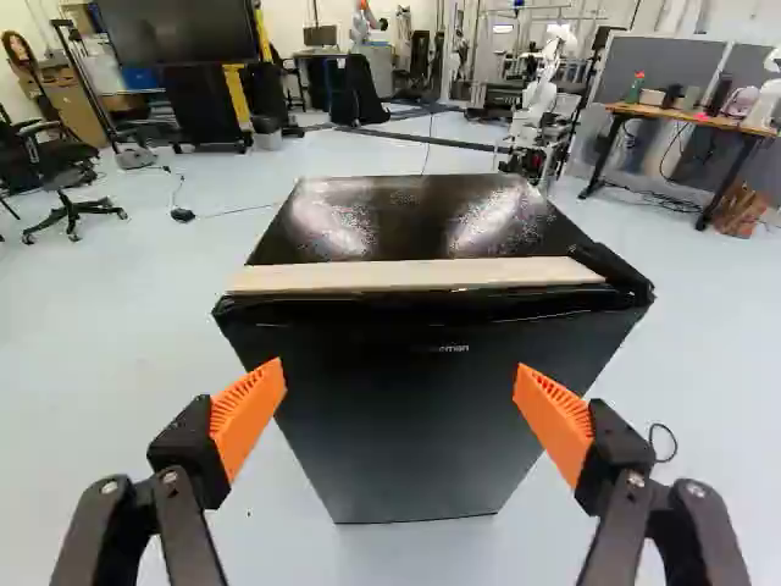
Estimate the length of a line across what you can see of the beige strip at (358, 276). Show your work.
Real size ≈ 43.3 cm
Opposite edges: (233, 280), (589, 270)
Size in the image = √((589 - 233)² + (280 - 270)²) = 356 px
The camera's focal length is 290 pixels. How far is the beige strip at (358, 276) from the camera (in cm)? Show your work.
Distance from the camera = focal length × real size / size in the image = 290 × 43.3 / 356 = 35.3 cm
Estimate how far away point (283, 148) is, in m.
3.960
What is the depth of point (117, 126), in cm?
376.1
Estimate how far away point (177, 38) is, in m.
2.825
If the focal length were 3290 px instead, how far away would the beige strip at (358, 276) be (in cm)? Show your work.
Distance from the camera = focal length × real size / size in the image = 3290 × 43.3 / 356 = 400.2 cm
